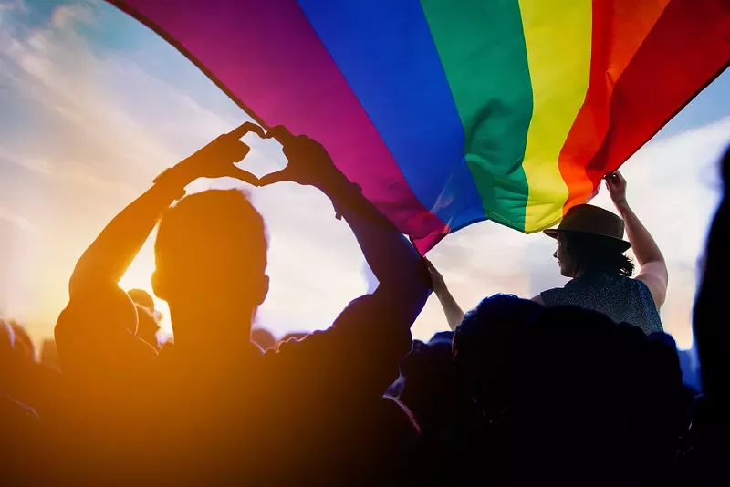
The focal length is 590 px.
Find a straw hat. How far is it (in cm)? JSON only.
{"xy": [592, 224], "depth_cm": 223.0}
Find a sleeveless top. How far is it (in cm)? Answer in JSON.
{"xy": [610, 299], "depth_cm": 199.0}
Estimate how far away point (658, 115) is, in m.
1.80
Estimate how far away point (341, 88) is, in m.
1.81
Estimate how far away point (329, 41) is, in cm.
174.1
